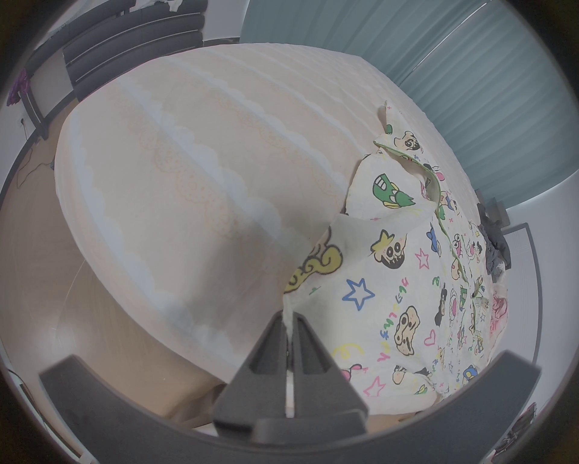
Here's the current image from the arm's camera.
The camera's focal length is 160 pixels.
The distance from the camera to the spot at (411, 277) exceeds that to the spot at (185, 336) by five centimetres.
The distance from the camera to the spot at (239, 95) comes out to thirteen centimetres.
The segment joining the spot at (247, 90) and the spot at (411, 277) has a length of twenty-six centimetres.
The scene depth at the spot at (261, 119) is twelve centimetres.
The spot at (247, 90) appears at a camera distance of thirteen centimetres.
The image puts the spot at (396, 309) at a depth of eleven centimetres.
In camera coordinates, the spot at (226, 92) has a depth of twelve centimetres.
The spot at (185, 336) and the spot at (261, 119) sit about eighteen centimetres from each other.
